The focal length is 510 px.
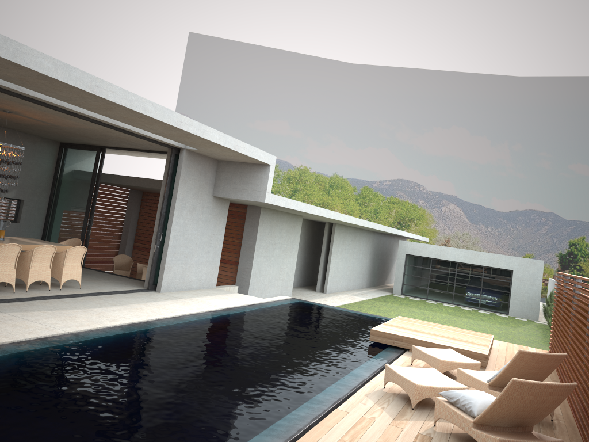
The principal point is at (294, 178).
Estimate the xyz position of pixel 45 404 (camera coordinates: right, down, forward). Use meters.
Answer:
(-2.16, 1.97, 4.42)

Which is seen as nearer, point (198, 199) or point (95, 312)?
point (95, 312)

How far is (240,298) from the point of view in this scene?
12.2 m

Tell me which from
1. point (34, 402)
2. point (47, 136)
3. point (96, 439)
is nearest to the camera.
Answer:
point (96, 439)

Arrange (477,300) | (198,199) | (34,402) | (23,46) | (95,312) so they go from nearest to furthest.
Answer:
(34,402)
(23,46)
(95,312)
(198,199)
(477,300)

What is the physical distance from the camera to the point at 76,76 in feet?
22.4

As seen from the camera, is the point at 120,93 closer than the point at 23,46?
No

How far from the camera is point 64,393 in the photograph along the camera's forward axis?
4733mm

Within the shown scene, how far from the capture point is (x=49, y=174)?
14029mm

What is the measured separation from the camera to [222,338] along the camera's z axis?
7.89m

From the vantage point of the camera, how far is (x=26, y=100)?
8.16 meters

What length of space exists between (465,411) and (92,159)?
11.6 meters

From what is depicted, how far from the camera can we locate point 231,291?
46.3ft

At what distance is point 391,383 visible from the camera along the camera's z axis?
264 inches

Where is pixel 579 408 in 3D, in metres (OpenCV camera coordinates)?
(3.42, 2.76, 6.10)

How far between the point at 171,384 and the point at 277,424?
1.33 metres

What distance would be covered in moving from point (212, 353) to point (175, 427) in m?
2.60

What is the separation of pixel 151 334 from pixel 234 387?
2362mm

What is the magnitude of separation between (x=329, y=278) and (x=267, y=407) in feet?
54.4

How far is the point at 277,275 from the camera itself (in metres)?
16.8

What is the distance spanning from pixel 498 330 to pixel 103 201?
14.4 meters

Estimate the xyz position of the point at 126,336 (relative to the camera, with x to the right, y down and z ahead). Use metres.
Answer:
(-2.36, 2.22, 7.13)

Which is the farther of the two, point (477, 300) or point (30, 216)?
point (477, 300)
